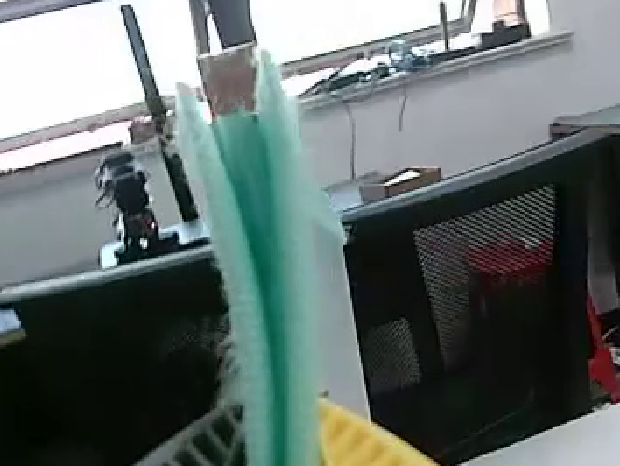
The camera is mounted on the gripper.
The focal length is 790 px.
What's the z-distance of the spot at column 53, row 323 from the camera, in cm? 55.2 cm
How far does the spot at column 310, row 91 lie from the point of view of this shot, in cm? 227.2 cm
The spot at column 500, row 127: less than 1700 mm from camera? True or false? false
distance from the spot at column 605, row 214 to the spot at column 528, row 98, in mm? 458 mm
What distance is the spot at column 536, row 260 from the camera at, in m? 0.663 m
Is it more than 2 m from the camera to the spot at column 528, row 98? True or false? true
